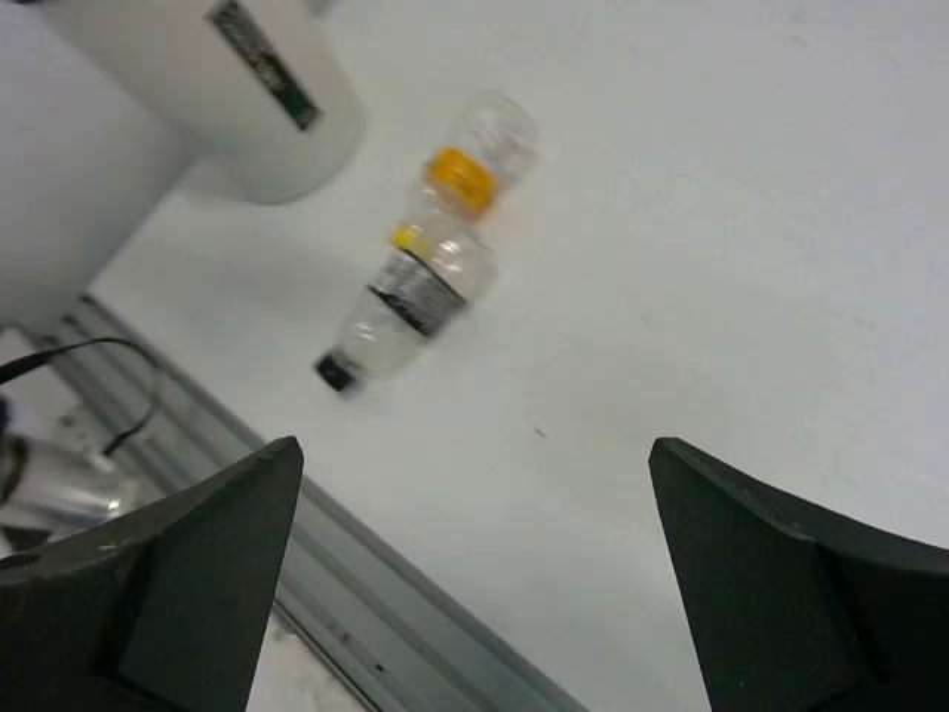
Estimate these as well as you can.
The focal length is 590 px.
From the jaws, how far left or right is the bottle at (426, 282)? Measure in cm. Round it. Left: 3 centimetres.
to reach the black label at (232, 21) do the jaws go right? No.
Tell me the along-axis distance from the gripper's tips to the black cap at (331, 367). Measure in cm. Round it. 20 centimetres.
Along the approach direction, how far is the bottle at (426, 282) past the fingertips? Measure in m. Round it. 0.23 metres.
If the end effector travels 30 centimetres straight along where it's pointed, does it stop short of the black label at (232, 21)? Yes.
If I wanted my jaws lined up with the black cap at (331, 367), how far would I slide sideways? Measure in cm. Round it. Left: 10 centimetres.
